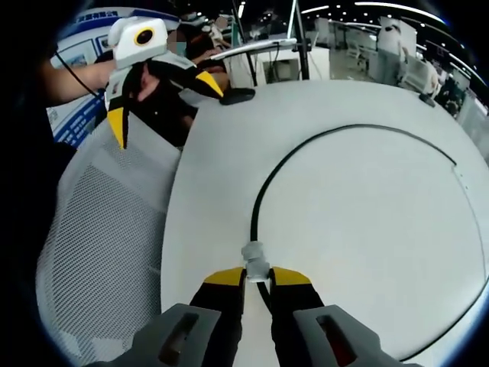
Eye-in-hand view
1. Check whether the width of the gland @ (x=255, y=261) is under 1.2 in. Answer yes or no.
Yes.
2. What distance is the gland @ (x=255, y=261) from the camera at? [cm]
Maybe 11.3 cm.
